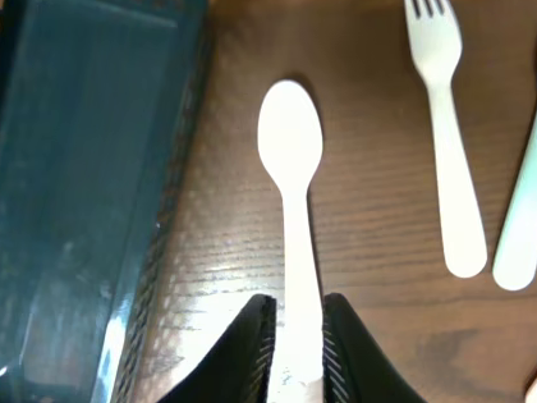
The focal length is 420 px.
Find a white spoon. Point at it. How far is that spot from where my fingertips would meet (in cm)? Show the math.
Where the fingertips would meet: pixel (295, 326), depth ≈ 9.5 cm
White spoon: pixel (290, 136), depth ≈ 21.6 cm
Forward = object depth - fingertip depth = 21.6 - 9.5 = 12.1 cm
Right of the fingertips ≈ -0.3 cm
Down from the fingertips ≈ -5.4 cm
Distance = sqrt(forward^2 + right^2 + down^2) = sqrt(12.1^2 + (-0.3)^2 + (-5.4)^2) = 13.3 cm
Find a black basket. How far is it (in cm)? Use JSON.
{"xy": [49, 55], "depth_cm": 21.7}
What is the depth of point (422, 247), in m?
0.225
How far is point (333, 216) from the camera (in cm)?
22.4
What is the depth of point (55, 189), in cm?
22.2
